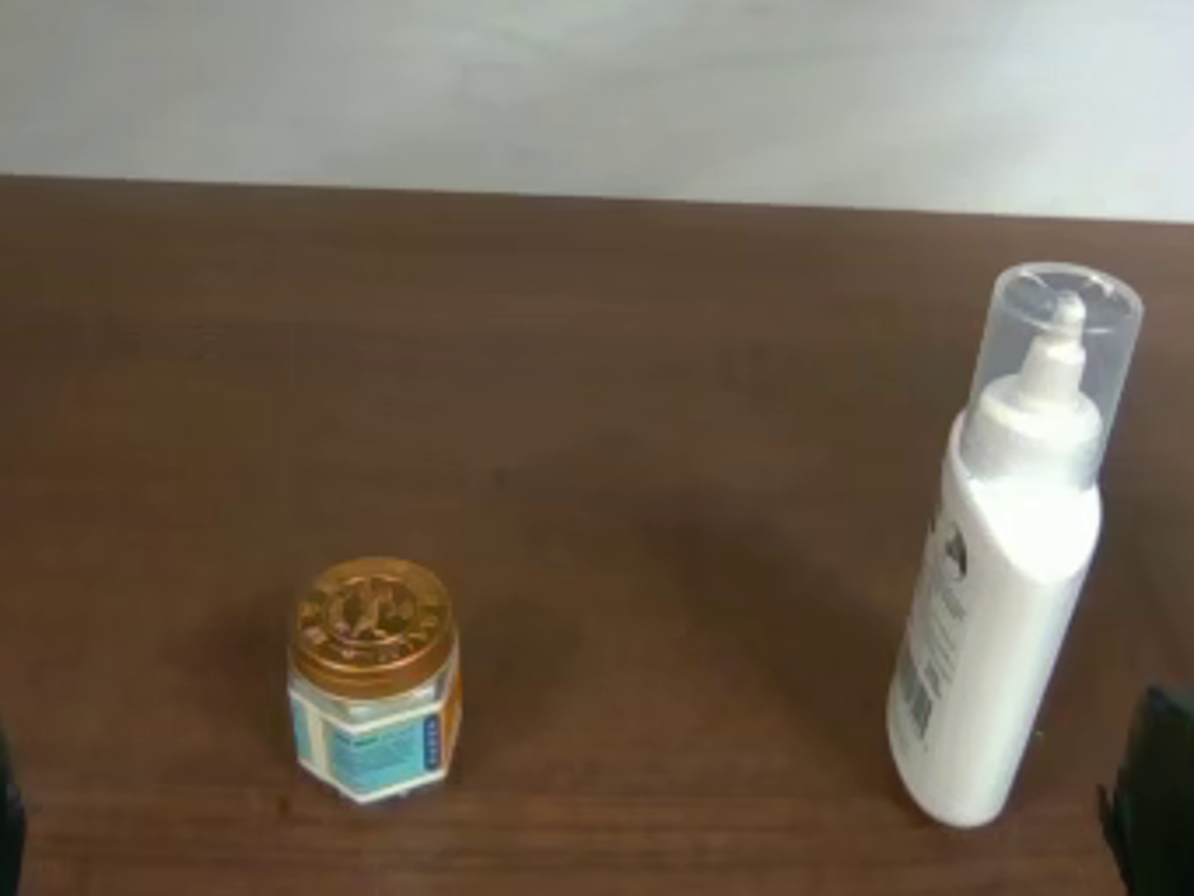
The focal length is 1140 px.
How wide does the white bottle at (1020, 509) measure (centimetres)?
Just about 3.3cm.

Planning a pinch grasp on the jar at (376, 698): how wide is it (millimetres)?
About 40mm.

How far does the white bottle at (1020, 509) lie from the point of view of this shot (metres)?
Maybe 0.239m.

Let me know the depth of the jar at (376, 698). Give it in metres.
Around 0.266m.

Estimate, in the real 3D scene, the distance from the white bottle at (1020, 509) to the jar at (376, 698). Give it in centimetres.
approx 15.1cm

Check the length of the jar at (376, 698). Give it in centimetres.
Estimated 5.9cm.

